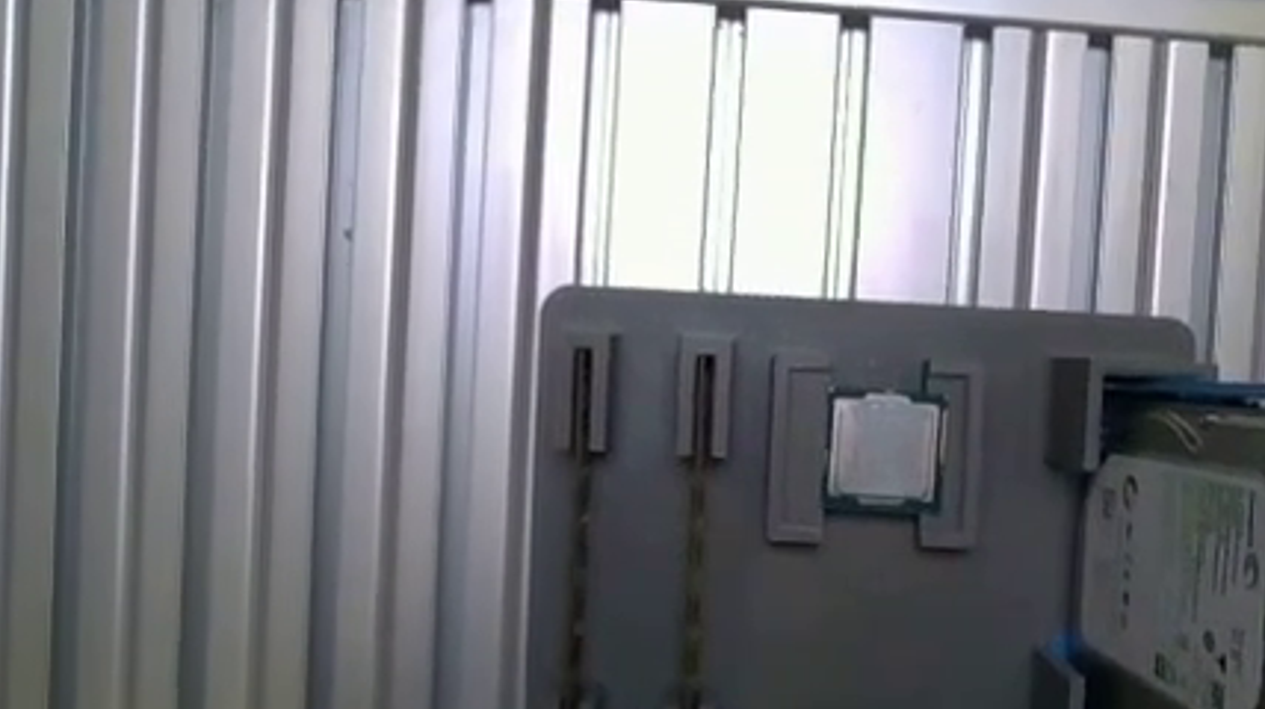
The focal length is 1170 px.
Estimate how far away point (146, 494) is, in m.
0.365
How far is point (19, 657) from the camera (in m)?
0.365
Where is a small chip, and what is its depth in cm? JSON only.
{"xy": [885, 432], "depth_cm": 35.3}
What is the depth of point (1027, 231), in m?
0.371
